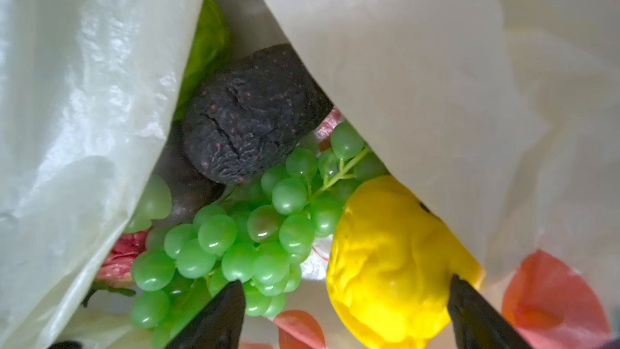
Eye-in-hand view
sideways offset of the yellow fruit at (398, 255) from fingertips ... Right: 23 millimeters.
